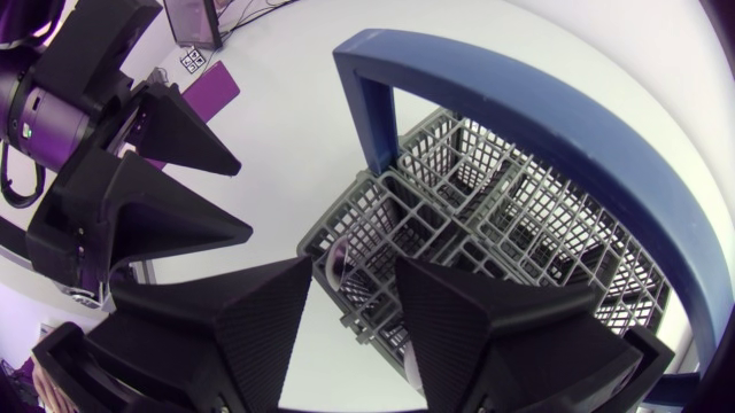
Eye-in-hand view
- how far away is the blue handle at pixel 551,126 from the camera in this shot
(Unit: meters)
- 0.033 meters from the camera.
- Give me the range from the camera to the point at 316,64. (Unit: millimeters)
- 418 millimeters or so.
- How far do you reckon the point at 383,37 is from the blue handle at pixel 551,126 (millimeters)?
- Best guess: 52 millimeters.
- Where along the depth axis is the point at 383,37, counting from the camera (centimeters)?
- The point at 383,37 sits about 6.5 centimeters away.
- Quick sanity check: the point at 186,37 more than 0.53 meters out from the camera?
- yes
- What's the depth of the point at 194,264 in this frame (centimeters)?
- Around 30.8 centimeters.
